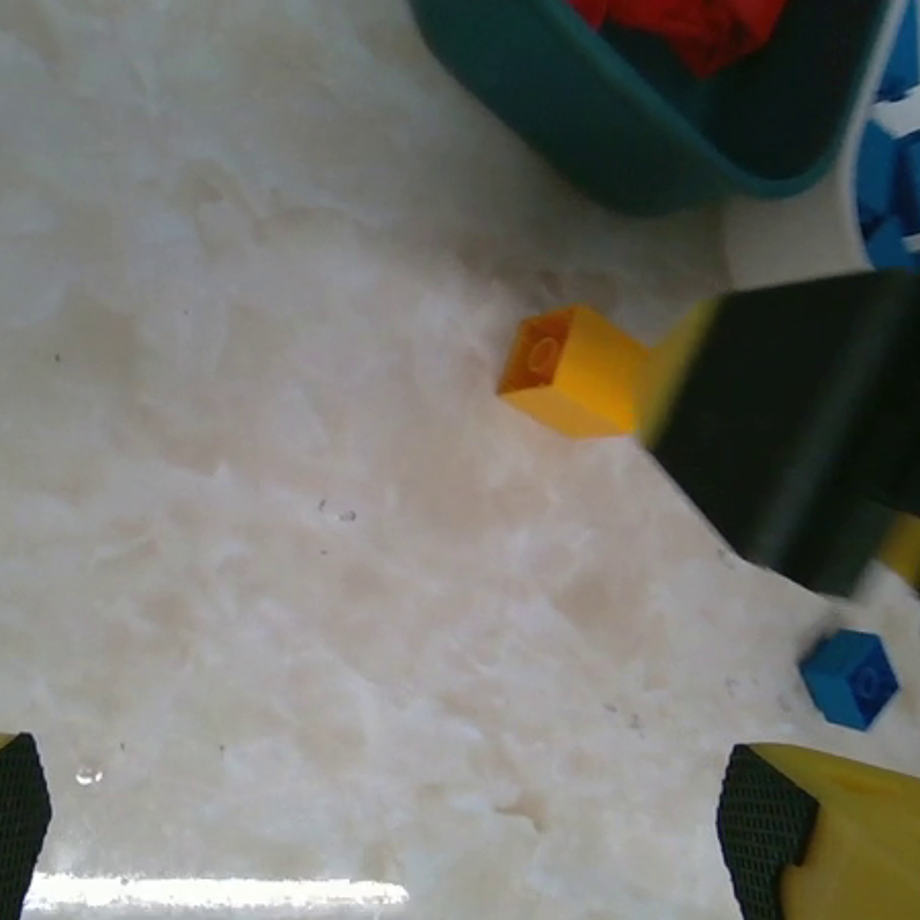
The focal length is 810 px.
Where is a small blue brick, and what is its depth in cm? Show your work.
Pixel: (847, 673)
Edges: (830, 637), (872, 721)
Size in pixels = √((872 - 830)² + (721 - 637)²) = 94 px
Physical size ≈ 3.9 cm
Distance = focal length × physical size / size in pixels = 810 × 3.9 / 94 = 33.6 cm
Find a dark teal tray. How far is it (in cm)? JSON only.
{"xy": [657, 140], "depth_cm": 25.3}
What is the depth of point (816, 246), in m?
0.29
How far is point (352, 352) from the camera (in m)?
0.26
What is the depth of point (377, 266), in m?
0.27
